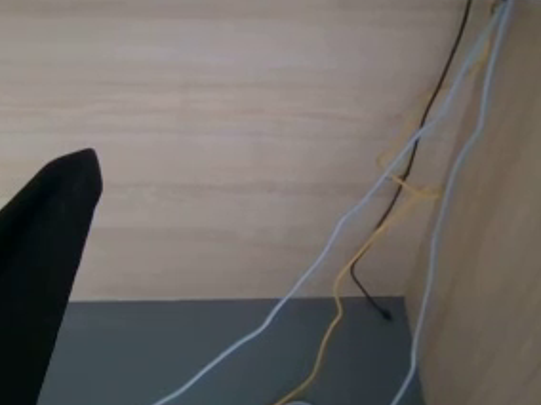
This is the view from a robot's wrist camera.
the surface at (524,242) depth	74.1 centimeters
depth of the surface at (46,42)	80.4 centimeters
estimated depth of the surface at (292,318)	121.9 centimeters
